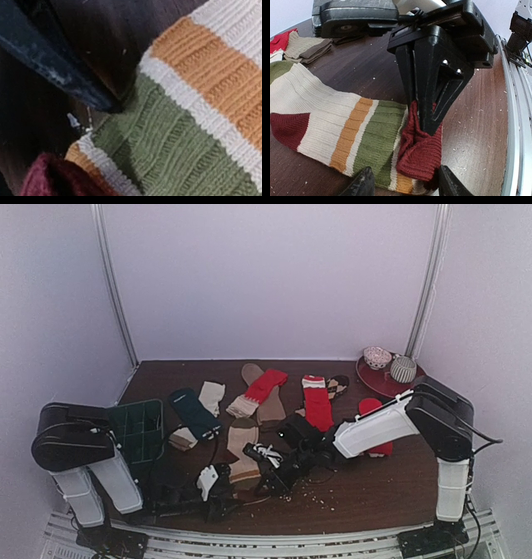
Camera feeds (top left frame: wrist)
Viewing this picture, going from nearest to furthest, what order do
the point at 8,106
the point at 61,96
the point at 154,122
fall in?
the point at 154,122
the point at 61,96
the point at 8,106

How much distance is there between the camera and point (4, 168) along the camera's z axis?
0.518 feet

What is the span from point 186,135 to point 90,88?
0.100 feet

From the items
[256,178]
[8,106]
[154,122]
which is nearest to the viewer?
[256,178]

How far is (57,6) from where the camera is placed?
0.16 m

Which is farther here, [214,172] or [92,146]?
[92,146]

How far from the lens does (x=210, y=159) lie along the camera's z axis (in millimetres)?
85

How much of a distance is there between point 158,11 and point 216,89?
0.149 feet

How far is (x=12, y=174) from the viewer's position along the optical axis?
0.15 m

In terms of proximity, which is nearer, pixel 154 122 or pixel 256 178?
pixel 256 178

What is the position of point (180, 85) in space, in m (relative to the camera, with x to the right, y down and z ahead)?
(0.014, -0.004, 0.097)

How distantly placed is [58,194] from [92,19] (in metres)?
0.08

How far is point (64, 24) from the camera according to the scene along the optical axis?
154 millimetres

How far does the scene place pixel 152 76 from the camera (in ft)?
0.34

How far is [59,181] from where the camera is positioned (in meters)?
0.09

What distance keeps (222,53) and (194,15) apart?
0.02m

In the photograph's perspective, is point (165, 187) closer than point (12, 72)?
Yes

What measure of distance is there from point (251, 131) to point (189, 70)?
2.6 centimetres

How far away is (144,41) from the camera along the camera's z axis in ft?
0.40

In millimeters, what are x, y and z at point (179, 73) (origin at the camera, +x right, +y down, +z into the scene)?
(14, -7, 99)

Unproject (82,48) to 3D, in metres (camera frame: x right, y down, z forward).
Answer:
(-0.021, -0.021, 0.142)

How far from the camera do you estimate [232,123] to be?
8.5cm

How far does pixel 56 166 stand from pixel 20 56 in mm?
33
